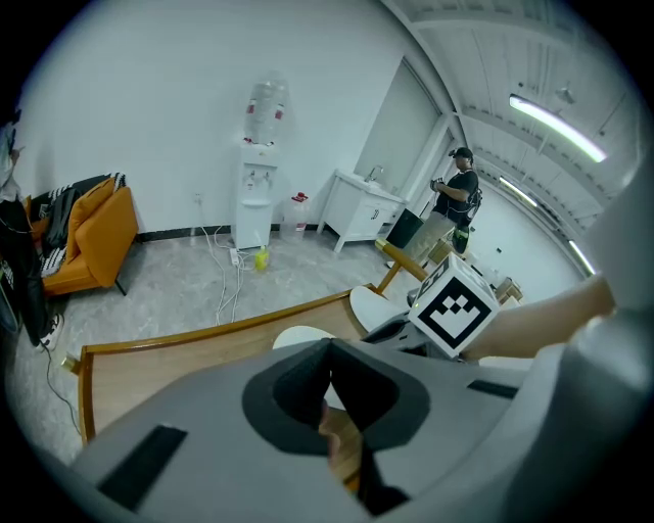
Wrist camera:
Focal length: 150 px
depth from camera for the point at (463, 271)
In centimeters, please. Its depth is about 11.4 cm.
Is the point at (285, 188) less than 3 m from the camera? Yes.
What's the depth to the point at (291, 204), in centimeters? Looks like 138.6 cm.
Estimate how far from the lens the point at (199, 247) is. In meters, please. That's 1.106 m.
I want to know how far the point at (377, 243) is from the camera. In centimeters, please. It's 41.0 cm away.
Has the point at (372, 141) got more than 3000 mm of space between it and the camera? No.
